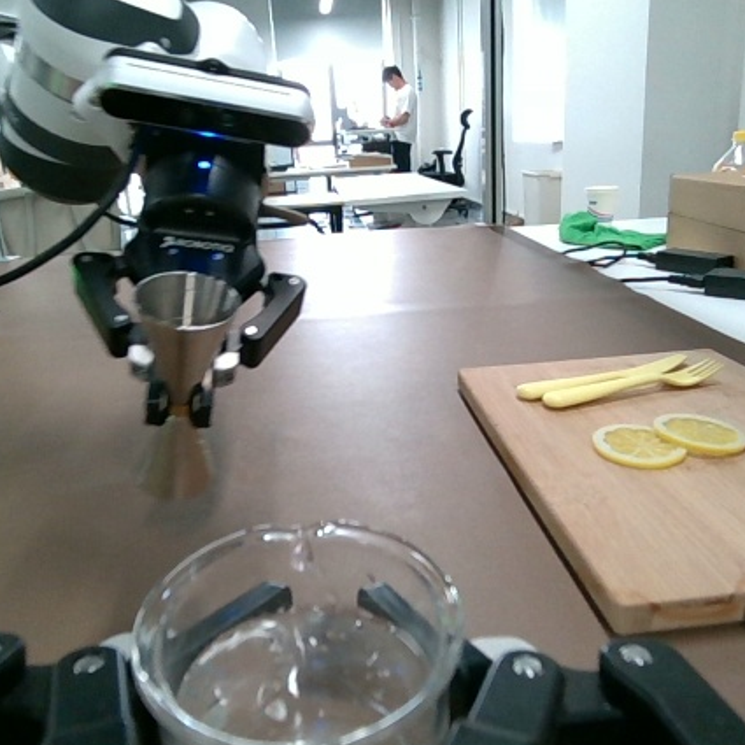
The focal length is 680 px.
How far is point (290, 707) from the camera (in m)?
0.124
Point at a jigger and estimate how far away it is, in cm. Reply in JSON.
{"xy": [184, 339], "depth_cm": 28.9}
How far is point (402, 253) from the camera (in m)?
1.342
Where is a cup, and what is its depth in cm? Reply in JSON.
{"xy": [297, 645], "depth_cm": 13.5}
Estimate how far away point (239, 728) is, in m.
0.119
